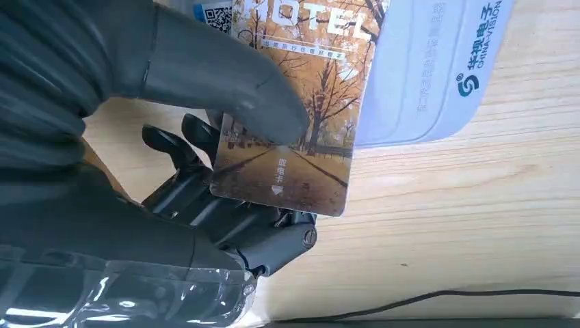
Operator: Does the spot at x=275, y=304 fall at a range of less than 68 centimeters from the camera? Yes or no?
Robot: Yes.
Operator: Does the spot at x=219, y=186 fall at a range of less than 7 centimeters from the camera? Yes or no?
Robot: No.
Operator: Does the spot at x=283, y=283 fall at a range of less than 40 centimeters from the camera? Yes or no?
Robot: Yes.
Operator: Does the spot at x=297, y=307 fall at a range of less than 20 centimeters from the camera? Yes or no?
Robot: No.
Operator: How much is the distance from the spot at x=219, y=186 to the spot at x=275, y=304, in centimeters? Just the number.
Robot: 25.7
